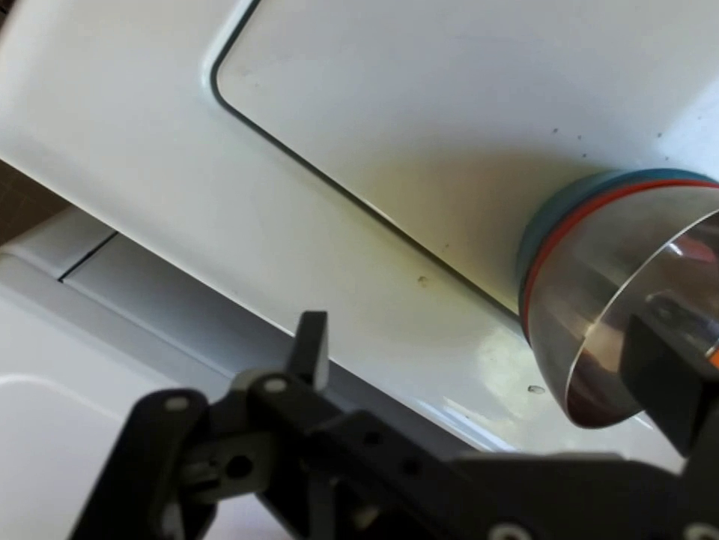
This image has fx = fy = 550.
Find the real distance, not the image one, between the silver bowl at (579, 292) and the surface at (177, 292).
A: 140 mm
B: 553 mm
C: 278 mm
D: 70 mm
C
Is the surface at (153, 136) nearer to the camera than the silver bowl at (579, 292), or the other way round?
A: the surface at (153, 136)
B: the silver bowl at (579, 292)
B
How far from the camera would you say the surface at (201, 211) is?
A: 138 mm
B: 290 mm
C: 607 mm
B
please estimate depth for the surface at (177, 292)
A: 252 mm
B: 393 mm
C: 613 mm
B
Looking at this photo, what's the depth of the surface at (418, 493)?
A: 581 mm
B: 77 mm
C: 152 mm
D: 297 mm
B
So how far away from us is the surface at (293, 112) in this picture?
A: 539 mm
B: 277 mm
B
Find the distance between the surface at (352, 296) and the camera.
A: 61 mm
B: 105 mm
C: 313 mm
D: 182 mm
C
